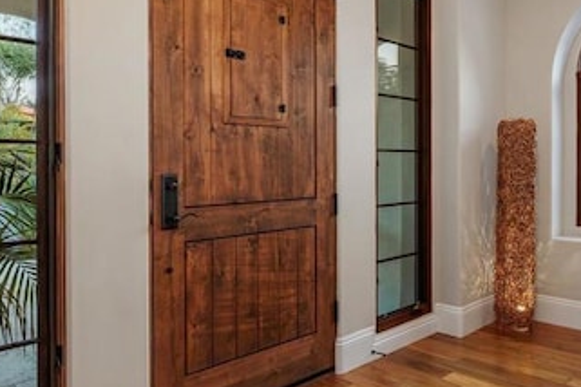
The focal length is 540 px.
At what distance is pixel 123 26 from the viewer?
2252 millimetres

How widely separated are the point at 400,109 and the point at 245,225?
1.50 m

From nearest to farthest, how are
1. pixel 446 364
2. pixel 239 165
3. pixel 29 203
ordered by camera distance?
1. pixel 29 203
2. pixel 239 165
3. pixel 446 364

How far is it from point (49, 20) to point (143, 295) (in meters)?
1.12

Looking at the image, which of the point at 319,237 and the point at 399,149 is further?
the point at 399,149

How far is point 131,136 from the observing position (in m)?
2.30

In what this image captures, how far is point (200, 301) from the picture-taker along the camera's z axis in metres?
2.61

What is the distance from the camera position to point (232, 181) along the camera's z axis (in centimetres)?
269

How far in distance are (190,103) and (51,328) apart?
3.41 feet

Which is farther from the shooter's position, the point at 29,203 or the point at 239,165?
the point at 239,165

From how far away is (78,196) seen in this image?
2171mm

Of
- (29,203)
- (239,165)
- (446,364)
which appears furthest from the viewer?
(446,364)

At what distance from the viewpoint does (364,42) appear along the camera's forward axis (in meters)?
3.19

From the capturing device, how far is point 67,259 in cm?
218

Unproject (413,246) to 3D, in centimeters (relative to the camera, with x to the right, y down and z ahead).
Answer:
(88, 37, 375)

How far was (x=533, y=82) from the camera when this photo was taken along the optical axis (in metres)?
3.80

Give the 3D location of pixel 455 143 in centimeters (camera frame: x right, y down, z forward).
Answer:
(114, -34, 359)

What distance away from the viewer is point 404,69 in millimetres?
3617

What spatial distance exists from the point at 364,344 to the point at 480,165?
1.52m

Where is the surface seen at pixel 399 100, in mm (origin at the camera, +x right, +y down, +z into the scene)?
(748, -637, 3596)

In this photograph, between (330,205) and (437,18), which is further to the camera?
(437,18)

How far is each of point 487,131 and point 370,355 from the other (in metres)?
1.81

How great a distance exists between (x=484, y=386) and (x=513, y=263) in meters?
1.07
